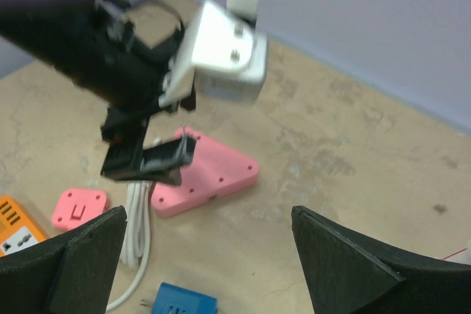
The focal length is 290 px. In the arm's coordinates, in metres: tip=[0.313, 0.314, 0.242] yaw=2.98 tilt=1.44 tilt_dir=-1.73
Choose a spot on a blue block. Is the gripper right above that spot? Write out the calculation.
Blue block: pixel (177, 300)
Going straight down, the gripper lands at: (215, 295)
Offset right in the image ≈ -0.036 m
Offset up in the image ≈ -0.015 m
Image right, in the arm's axes = (cos(yaw), sin(yaw)) = (cos(2.98), sin(2.98)) = (-0.987, 0.161)
Image up, in the arm's axes = (-sin(yaw), cos(yaw)) = (-0.161, -0.987)
Move = offset right × image right + offset up × image up = -0.036 × (-0.987, 0.161) + (-0.015) × (-0.161, -0.987) = (0.038, 0.009) m
Goal = tip + move = (0.313, 0.314) + (0.038, 0.009) = (0.351, 0.323) m
Length of the move = √(0.038² + 0.009²) = 0.039 m
Lined up (within 0.02 m)? 0.039 ≥ 0.02, so no
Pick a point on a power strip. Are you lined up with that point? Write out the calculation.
Power strip: pixel (10, 230)
Going straight down, the gripper lands at: (215, 295)
Offset right in the image ≈ -0.250 m
Offset up in the image ≈ 0.067 m
Image right, in the arm's axes = (cos(yaw), sin(yaw)) = (cos(2.98), sin(2.98)) = (-0.987, 0.161)
Image up, in the arm's axes = (-sin(yaw), cos(yaw)) = (-0.161, -0.987)
Move = offset right × image right + offset up × image up = -0.250 × (-0.987, 0.161) + 0.067 × (-0.161, -0.987) = (0.236, -0.106) m
Goal = tip + move = (0.313, 0.314) + (0.236, -0.106) = (0.549, 0.208) m
Length of the move = √(0.236² + (-0.106)²) = 0.259 m
Lined up (within 0.02 m)? 0.259 ≥ 0.02, so no
